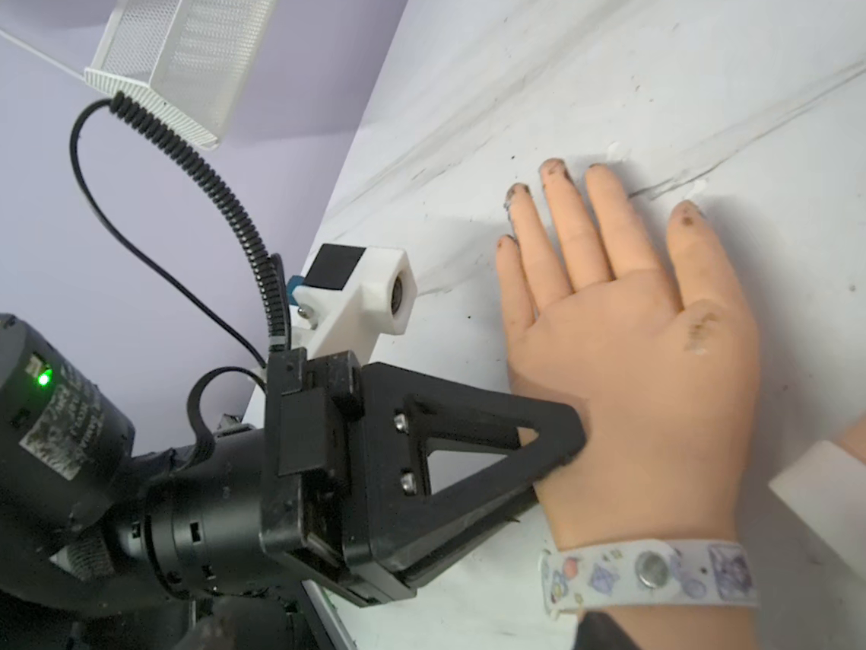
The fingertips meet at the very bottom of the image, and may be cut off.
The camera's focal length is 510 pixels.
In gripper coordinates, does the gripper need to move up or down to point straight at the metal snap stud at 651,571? down
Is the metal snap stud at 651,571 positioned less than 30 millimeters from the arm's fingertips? nope
